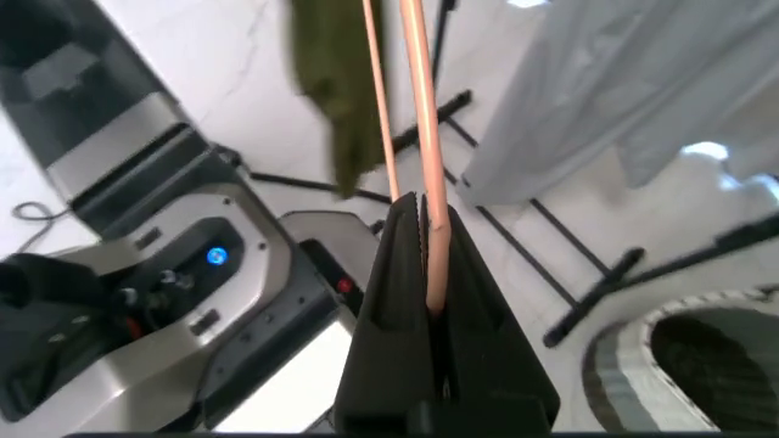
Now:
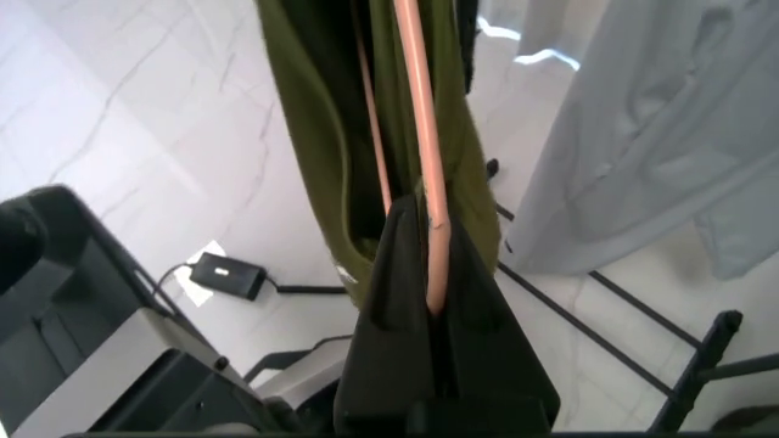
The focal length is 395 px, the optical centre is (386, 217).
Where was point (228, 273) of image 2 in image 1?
hidden
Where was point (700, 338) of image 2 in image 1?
[608, 266]
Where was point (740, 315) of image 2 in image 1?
[642, 250]
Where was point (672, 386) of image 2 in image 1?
[577, 299]
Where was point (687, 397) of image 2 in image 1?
[584, 306]
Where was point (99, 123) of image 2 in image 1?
out of view
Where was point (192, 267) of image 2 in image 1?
hidden
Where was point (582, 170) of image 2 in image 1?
[529, 70]
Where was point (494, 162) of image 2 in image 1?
[467, 92]
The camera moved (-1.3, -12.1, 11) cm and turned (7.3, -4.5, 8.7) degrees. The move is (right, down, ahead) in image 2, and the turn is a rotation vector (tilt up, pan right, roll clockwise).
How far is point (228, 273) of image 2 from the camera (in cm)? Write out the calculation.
Match in image 1: hidden, so can't triangulate
Depth by eye ≈ 112.1 cm
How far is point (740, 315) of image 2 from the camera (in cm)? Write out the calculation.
Match in image 1: (642, 250)
Lens distortion: too large to triangulate
Depth by eye ≈ 92.1 cm
